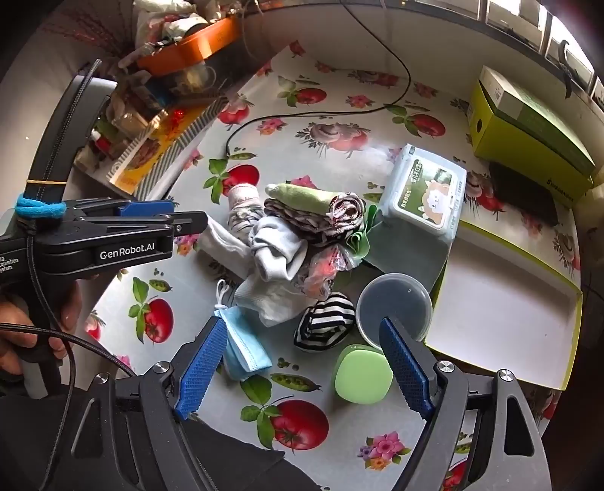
Question: I need to know: is the green lidded container at (362,374) over 5 inches from the camera?
A. No
B. Yes
Answer: B

Question: Which one's nearer, the spot at pixel (296,402) or the spot at pixel (223,64)?
A. the spot at pixel (223,64)
B. the spot at pixel (296,402)
Answer: B

Question: So how far away from us is the striped black-and-white sock at (327,321) in this picture?
A. 4 inches
B. 9 inches
Answer: B

Question: Need depth of the spot at pixel (247,385) from the camera.
A. 10 inches
B. 18 inches
Answer: A

Question: What distance separates the spot at pixel (446,330) from the camera?
A. 5 inches
B. 9 inches
C. 3 inches
Answer: B

Question: what depth is the spot at pixel (328,61) at
A. 17 inches
B. 29 inches
C. 51 inches
Answer: A

